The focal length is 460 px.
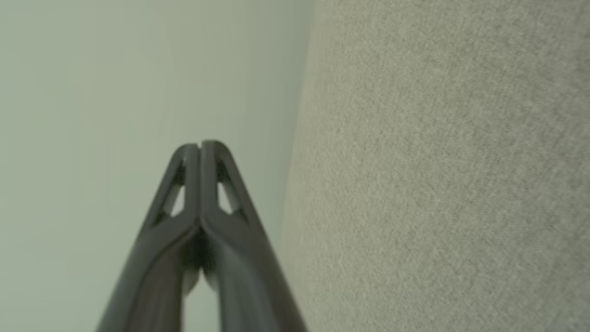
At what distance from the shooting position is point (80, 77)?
2.103 ft

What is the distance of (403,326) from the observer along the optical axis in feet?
0.87

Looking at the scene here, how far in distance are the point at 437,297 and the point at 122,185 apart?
0.65 meters

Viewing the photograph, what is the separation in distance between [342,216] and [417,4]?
158 mm

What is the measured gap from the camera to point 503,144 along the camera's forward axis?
183 millimetres

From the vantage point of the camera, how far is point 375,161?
0.28 metres

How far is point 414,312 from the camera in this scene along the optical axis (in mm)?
254

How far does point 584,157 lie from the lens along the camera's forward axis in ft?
0.51

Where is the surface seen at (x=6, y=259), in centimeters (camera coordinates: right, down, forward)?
(-55.0, 19.0, 80.5)

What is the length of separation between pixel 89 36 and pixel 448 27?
0.56 m

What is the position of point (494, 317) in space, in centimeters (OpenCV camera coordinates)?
(7.4, 5.7, 19.9)

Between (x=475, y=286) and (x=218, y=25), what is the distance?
0.54 m

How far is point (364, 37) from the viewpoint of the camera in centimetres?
27.5

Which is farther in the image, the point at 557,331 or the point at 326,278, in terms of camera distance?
the point at 326,278

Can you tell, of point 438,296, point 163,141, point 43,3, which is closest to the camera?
point 438,296

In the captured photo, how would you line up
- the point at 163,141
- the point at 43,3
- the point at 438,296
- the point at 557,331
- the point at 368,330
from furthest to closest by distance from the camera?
1. the point at 163,141
2. the point at 43,3
3. the point at 368,330
4. the point at 438,296
5. the point at 557,331

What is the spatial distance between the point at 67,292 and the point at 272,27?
0.67 metres

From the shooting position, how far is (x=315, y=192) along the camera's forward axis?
1.282 ft

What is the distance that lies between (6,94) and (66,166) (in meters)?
0.16

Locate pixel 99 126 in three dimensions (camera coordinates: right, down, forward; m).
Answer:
(-0.312, -0.060, 0.697)

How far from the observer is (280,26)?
0.68 metres

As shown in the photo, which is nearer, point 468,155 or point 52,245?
point 468,155

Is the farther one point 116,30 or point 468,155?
point 116,30
